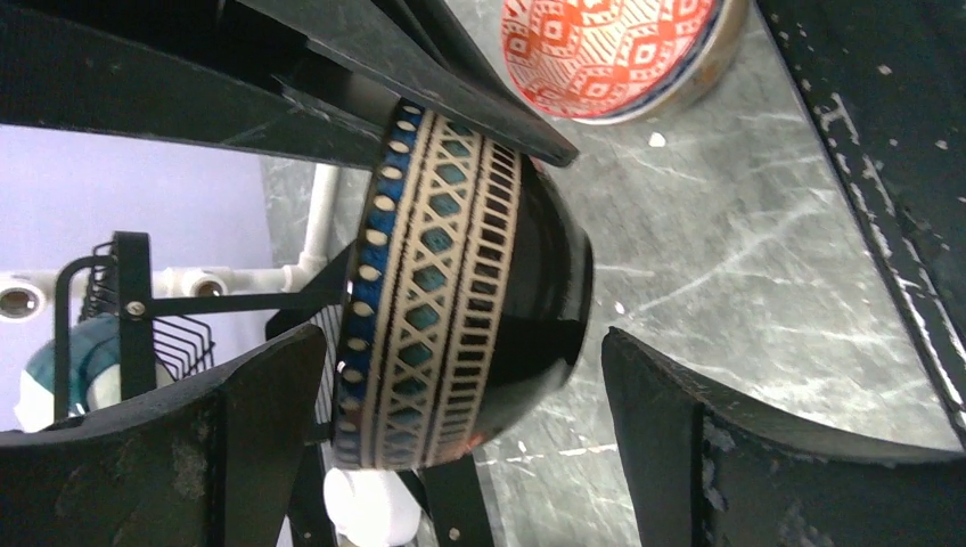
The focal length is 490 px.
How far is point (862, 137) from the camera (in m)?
0.223
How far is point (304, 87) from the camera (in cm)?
11.0
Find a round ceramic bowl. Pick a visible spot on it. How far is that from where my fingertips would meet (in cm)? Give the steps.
Where the fingertips would meet: pixel (461, 334), depth ≈ 14.9 cm
Round ceramic bowl: pixel (471, 282), depth ≈ 10.5 cm
Ahead = object depth − fingertip depth = 10.5 − 14.9 = -4.4 cm
Right of the fingertips ≈ 0.4 cm
Down from the fingertips ≈ -1.6 cm
Distance = √(ahead² + right² + down²) = √((-4.4)² + 0.4² + (-1.6)²) = 4.7 cm
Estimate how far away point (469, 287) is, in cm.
10.5
